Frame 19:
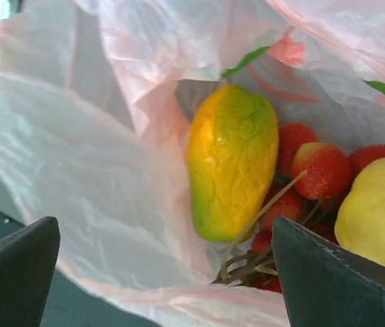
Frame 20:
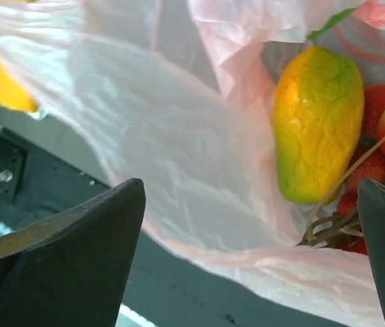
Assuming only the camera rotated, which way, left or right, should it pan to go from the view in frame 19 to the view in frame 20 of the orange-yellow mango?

left

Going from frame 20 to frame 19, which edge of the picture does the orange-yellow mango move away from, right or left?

right

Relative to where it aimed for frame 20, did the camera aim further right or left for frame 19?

right

